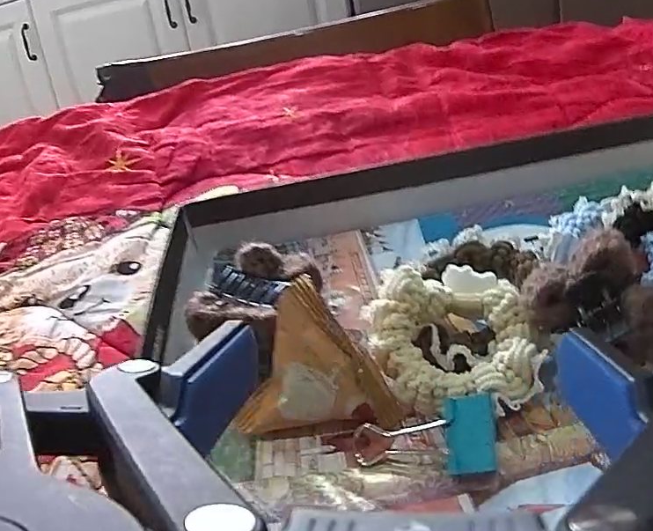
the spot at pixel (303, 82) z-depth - 0.53m.
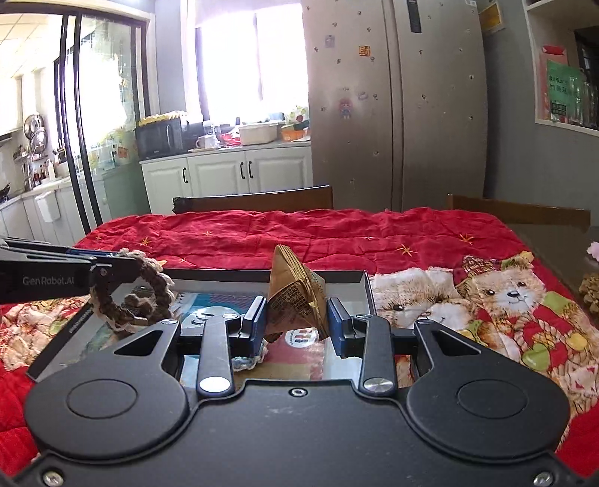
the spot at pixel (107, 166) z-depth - 1.74m.
